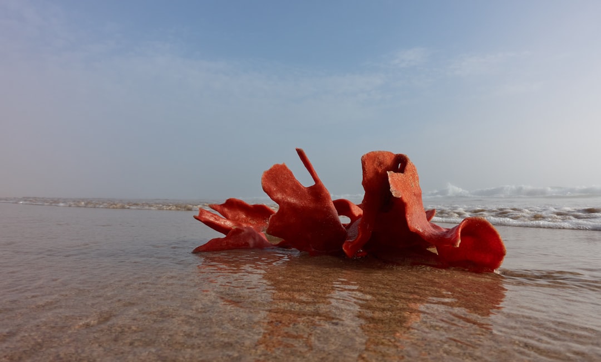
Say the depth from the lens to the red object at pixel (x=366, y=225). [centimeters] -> 42.5 centimeters
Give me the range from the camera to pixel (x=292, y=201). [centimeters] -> 44.9 centimeters
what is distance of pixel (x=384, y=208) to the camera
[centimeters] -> 42.0 centimeters
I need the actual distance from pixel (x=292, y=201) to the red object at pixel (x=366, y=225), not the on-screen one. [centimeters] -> 7.3 centimeters
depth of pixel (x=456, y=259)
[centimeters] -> 43.3 centimeters
